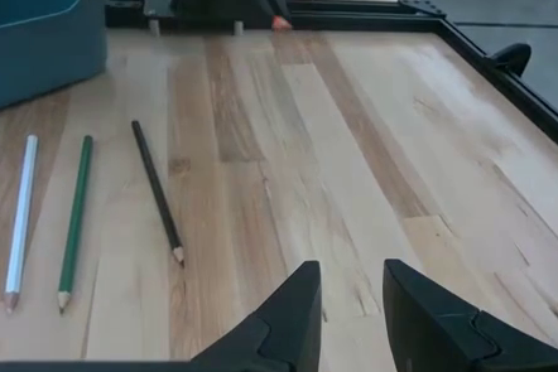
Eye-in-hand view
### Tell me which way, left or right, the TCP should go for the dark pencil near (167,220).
I'd say left.

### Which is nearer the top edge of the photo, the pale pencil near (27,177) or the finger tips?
The pale pencil near (27,177) is nearer the top of the photo than the finger tips.

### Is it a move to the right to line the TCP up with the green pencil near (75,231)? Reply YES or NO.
NO

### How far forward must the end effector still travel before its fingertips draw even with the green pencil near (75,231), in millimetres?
160mm from the fingertips.

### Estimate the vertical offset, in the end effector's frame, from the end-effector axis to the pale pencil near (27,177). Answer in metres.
You'd move 0.034m down.

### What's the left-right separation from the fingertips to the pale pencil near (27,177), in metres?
Looks like 0.230m to the left.

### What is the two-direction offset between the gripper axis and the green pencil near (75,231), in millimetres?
Go 175mm to the left and 61mm down.

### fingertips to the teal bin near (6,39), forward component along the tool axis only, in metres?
I'd say 0.263m.

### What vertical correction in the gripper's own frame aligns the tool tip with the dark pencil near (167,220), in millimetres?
Move the gripper 60mm down.

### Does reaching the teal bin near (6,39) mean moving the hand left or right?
It's left for the teal bin near (6,39).

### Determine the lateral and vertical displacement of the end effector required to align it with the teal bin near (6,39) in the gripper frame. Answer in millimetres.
It's 263mm to the left and 65mm up.

